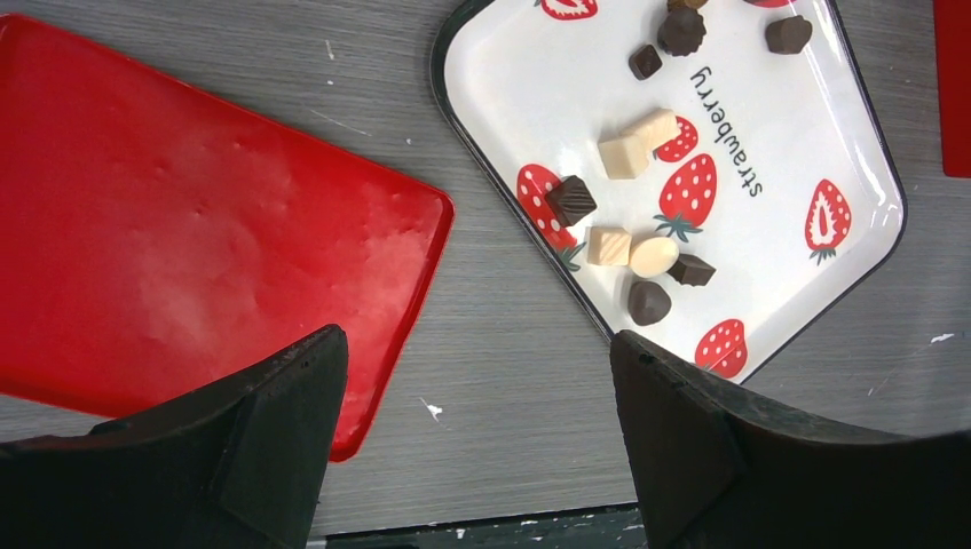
(1) Looking at the image, does the strawberry tray at (550,92) sit to the right of the end effector?
Solution: Yep.
(2) Quick check: fingertips to the strawberry tray at (550,92), along the approach axis, how far (cm)? Digits only.
Solution: 21.5
